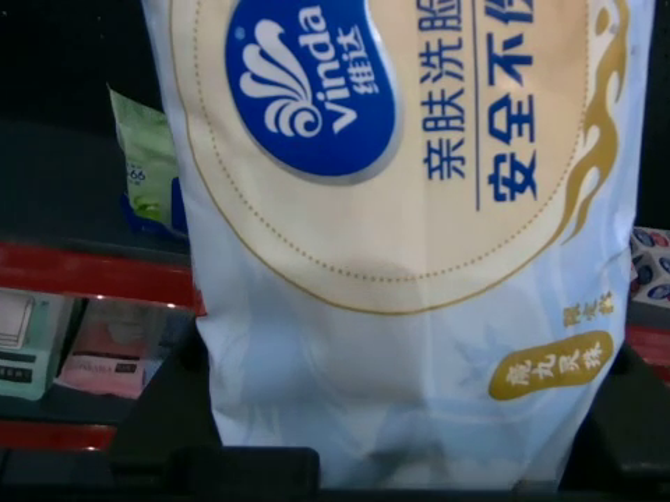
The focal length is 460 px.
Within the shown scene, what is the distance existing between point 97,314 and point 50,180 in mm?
392

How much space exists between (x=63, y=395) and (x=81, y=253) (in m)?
0.43

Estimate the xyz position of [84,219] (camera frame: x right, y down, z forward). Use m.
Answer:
(-0.199, -0.025, 0.366)

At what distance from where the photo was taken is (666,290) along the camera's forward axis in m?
0.44

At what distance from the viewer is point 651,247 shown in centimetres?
45.1

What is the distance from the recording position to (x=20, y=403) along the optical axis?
2.111ft

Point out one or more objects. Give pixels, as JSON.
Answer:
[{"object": "large white pack", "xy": [408, 251]}]

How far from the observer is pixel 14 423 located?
63.6 centimetres

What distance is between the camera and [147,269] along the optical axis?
0.35 metres

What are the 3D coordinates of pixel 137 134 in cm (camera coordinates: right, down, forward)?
(-12.4, -7.3, 29.0)

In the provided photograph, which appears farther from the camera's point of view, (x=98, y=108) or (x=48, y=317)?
(x=48, y=317)

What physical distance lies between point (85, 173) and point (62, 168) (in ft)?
0.07

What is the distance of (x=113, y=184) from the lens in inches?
15.59

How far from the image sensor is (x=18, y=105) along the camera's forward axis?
0.43m

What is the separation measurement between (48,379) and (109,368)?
80 mm

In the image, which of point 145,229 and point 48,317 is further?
point 48,317

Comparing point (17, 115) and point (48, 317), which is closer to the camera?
point (17, 115)

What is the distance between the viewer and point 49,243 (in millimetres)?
345
